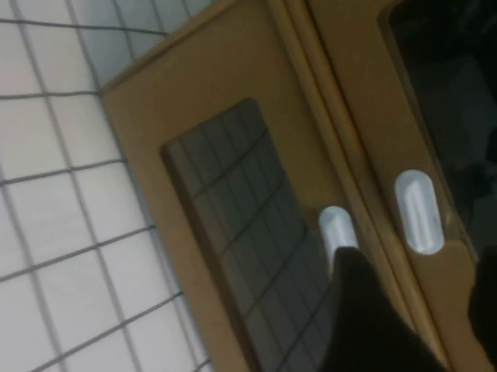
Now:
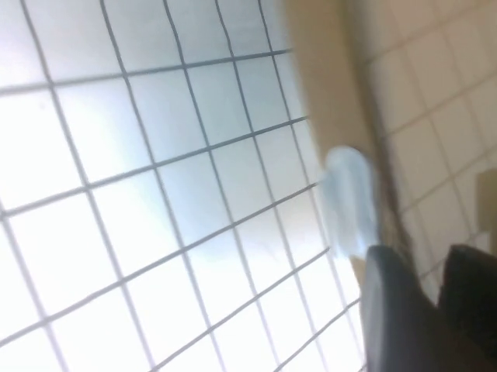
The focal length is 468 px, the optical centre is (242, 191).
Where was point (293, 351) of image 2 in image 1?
out of view
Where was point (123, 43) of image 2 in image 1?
out of view
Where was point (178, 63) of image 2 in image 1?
out of view
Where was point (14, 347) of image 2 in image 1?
out of view
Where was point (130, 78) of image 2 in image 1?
out of view
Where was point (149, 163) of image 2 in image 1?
out of view
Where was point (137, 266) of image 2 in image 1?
out of view
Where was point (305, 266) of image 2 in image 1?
out of view
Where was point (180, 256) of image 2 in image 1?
out of view
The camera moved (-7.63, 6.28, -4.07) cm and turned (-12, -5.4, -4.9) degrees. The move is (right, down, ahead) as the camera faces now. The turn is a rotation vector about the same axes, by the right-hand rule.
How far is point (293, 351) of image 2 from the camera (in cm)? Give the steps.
Match in image 1: out of view, so can't triangulate
Depth ≈ 31.6 cm
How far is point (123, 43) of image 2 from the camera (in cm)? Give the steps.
Match in image 1: out of view, so can't triangulate
Depth ≈ 25.5 cm
